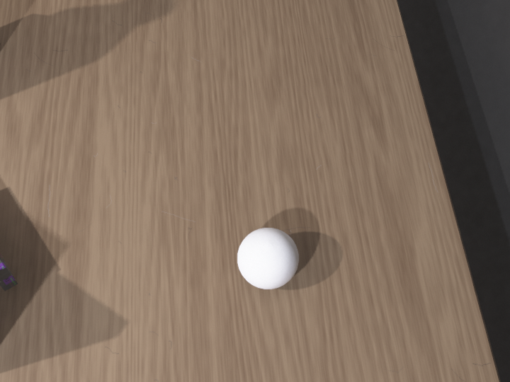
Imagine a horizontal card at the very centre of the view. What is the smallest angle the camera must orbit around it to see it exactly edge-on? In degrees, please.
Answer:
60
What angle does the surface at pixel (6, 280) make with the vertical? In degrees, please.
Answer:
0
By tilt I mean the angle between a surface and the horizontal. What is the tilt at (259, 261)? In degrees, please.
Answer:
35
